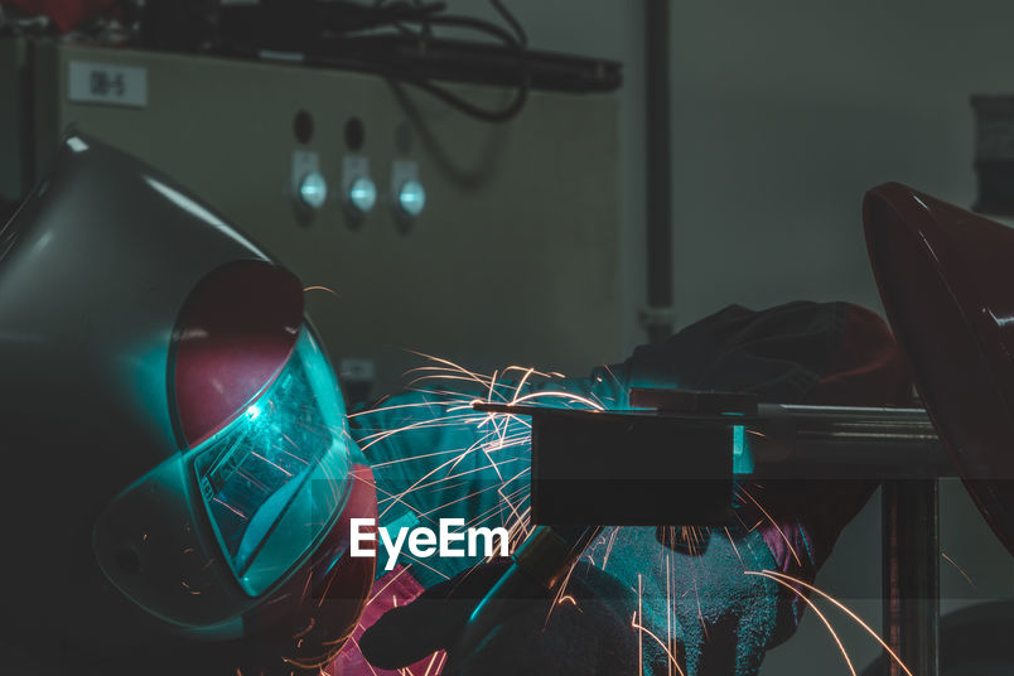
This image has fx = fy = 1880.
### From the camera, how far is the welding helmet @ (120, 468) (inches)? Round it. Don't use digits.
Thirty-six inches.

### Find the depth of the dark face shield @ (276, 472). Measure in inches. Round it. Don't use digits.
Thirty-eight inches.

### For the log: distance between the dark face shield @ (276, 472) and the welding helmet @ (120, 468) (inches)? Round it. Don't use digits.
Three inches.

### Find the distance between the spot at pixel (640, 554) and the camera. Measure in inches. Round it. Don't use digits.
Thirty-seven inches.

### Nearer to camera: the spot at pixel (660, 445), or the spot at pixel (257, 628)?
The spot at pixel (660, 445).

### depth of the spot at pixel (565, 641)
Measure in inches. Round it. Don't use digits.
Thirty-four inches.

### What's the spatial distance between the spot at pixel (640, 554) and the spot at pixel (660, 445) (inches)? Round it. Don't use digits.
Eight inches.

